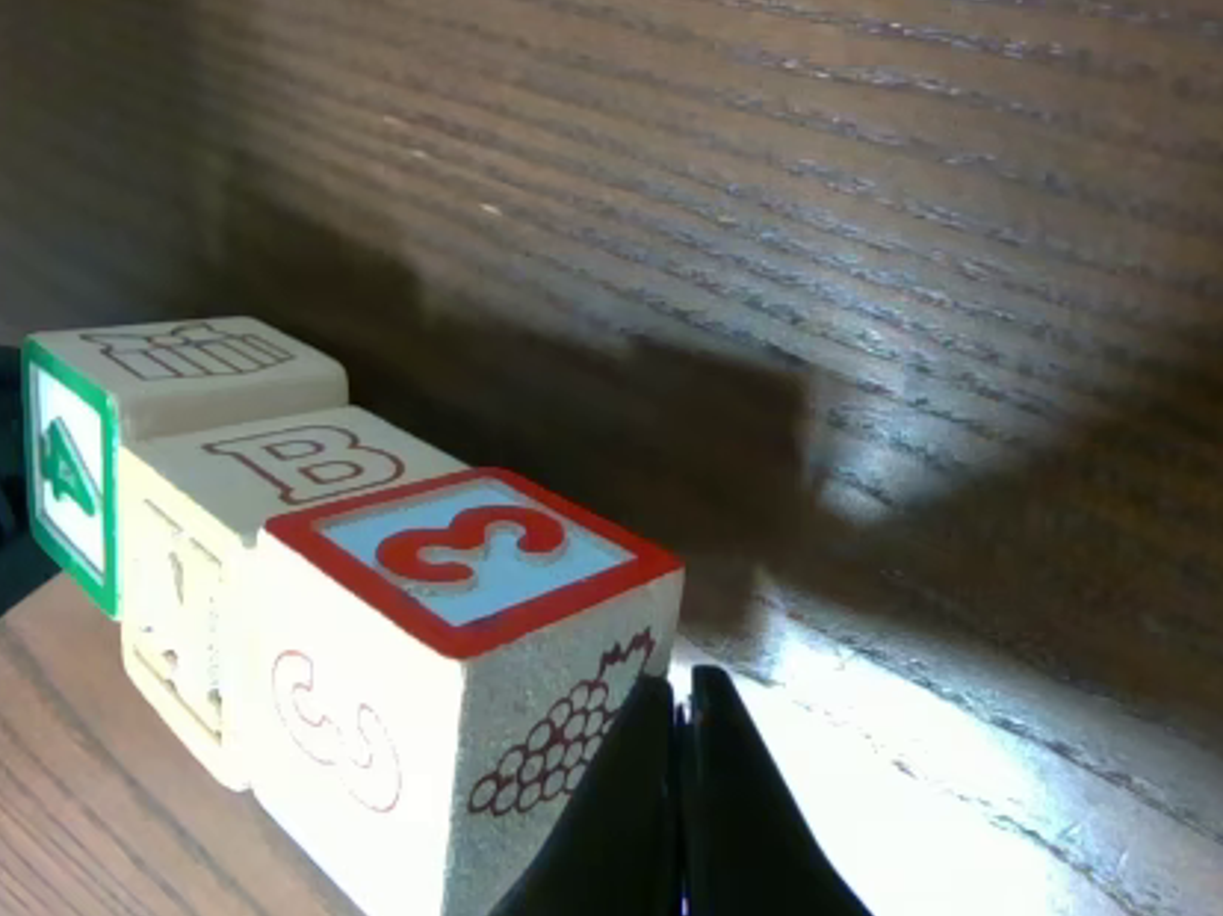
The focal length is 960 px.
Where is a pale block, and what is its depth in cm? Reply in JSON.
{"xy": [474, 610], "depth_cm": 8.6}
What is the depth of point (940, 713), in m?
0.11
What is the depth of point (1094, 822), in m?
0.10
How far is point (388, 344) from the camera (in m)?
0.14
